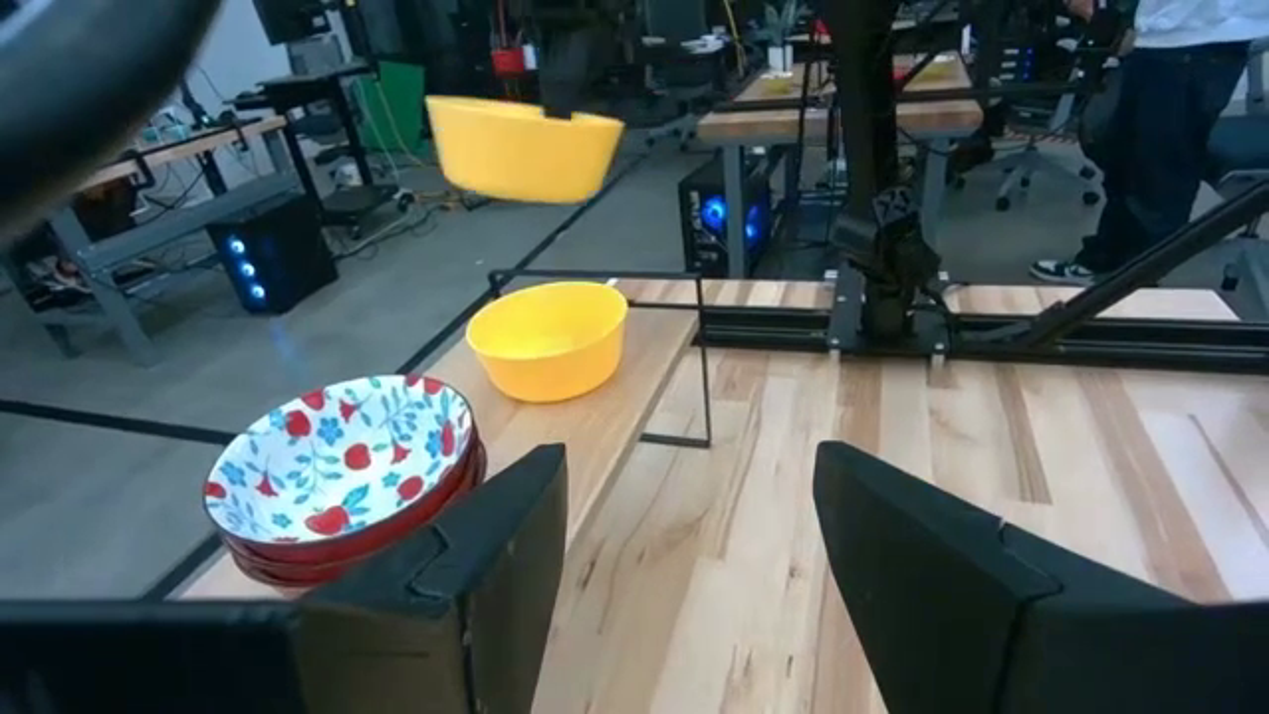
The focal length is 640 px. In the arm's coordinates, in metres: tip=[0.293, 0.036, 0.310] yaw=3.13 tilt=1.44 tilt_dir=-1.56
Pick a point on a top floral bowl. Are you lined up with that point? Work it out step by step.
Top floral bowl: at (320, 478)
Where the gripper would land if lowered vertically: below the picture
Offset right in the picture ≈ -0.199 m
Offset up in the picture ≈ 0.183 m
Picture right, in the arm's axes = (cos(yaw), sin(yaw)) = (cos(3.13), sin(3.13)) = (-1.000, 0.012)
Picture up, in the arm's axes = (-sin(yaw), cos(yaw)) = (-0.012, -1.000)
Move = offset right × picture right + offset up × picture up = -0.199 × (-1.000, 0.012) + 0.183 × (-0.012, -1.000) = (0.197, -0.185) m
Target = tip + move = (0.293, 0.036) + (0.197, -0.185) = (0.490, -0.149) m
Length of the move = √(0.197² + (-0.185)²) = 0.270 m
Lined up (within 0.02 m)? 0.270 ≥ 0.02, so no
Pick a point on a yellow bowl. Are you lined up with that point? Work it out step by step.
Yellow bowl: at (548, 330)
Where the gripper would land if lowered vertically: below the picture
Offset right in the picture ≈ -0.101 m
Offset up in the picture ≈ 0.358 m
Picture right, in the arm's axes = (cos(yaw), sin(yaw)) = (cos(3.13), sin(3.13)) = (-1.000, 0.012)
Picture up, in the arm's axes = (-sin(yaw), cos(yaw)) = (-0.012, -1.000)
Move = offset right × picture right + offset up × picture up = -0.101 × (-1.000, 0.012) + 0.358 × (-0.012, -1.000) = (0.097, -0.359) m
Target = tip + move = (0.293, 0.036) + (0.097, -0.359) = (0.390, -0.323) m
Length of the move = √(0.097² + (-0.359)²) = 0.372 m
Lined up (within 0.02 m)? 0.372 ≥ 0.02, so no
